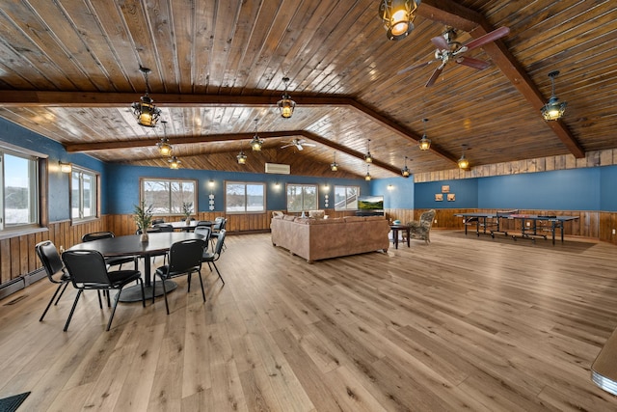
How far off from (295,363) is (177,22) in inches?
131

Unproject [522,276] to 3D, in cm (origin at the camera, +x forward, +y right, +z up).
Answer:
(398, 364, -120)

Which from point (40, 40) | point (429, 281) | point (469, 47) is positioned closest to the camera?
point (40, 40)

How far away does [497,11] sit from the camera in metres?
3.12

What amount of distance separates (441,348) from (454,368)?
9.4 inches

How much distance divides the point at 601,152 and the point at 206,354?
10.3m

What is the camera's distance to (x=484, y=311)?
2760 millimetres

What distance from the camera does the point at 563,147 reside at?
21.9 ft

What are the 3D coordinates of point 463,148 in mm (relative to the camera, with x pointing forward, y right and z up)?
(7852, 5201, 1944)

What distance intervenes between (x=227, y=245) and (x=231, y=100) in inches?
172

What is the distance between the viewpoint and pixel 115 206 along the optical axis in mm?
8031

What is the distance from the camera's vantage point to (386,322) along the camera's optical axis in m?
2.52

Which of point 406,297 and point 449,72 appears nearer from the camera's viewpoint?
point 406,297

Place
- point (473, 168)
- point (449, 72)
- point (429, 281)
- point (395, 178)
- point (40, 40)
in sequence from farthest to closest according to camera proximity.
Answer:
point (395, 178), point (473, 168), point (449, 72), point (429, 281), point (40, 40)

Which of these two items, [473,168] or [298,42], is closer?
[298,42]

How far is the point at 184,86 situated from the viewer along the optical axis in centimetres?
357

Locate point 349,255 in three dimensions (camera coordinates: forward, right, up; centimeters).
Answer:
(552, 97, -116)

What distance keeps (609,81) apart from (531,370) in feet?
18.1

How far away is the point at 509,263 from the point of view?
4777 mm

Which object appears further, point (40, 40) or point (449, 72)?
point (449, 72)

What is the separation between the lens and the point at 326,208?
12086 mm

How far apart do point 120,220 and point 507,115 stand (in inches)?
465

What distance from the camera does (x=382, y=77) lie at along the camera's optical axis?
4527 millimetres
